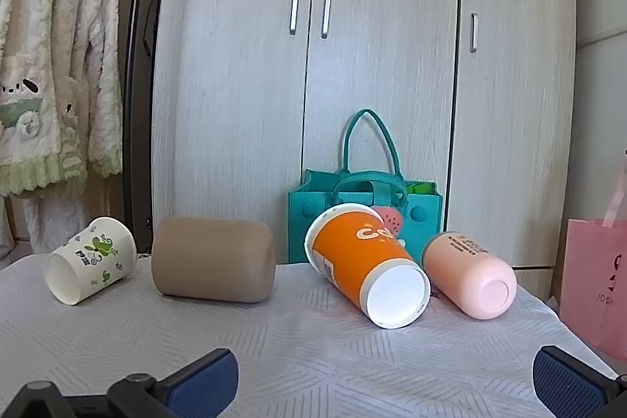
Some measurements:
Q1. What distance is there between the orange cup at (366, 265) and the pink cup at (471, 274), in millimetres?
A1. 93 mm.

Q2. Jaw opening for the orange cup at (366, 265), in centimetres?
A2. 6.8 cm.

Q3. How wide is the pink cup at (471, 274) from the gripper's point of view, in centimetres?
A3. 5.6 cm.

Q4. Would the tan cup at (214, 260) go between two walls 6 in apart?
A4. Yes.

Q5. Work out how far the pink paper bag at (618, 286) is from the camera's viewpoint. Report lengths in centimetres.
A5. 83.2 cm.

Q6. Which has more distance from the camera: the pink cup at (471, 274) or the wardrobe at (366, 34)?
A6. The wardrobe.

